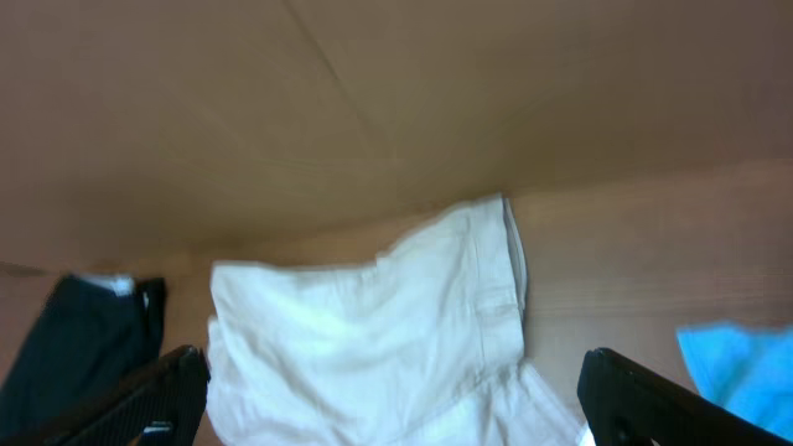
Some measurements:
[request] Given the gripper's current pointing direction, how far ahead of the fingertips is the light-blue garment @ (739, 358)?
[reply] roughly 21.7 centimetres
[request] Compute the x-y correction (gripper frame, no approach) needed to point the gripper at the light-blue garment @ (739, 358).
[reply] right by 32.4 centimetres and down by 20.2 centimetres
